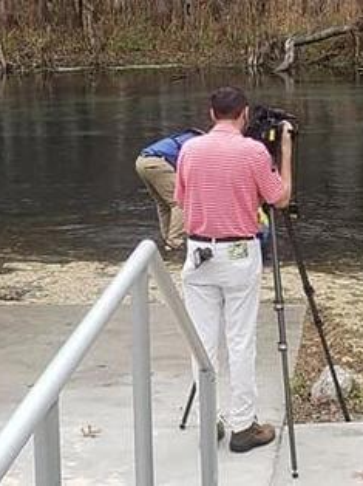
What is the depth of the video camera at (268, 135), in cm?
629.7
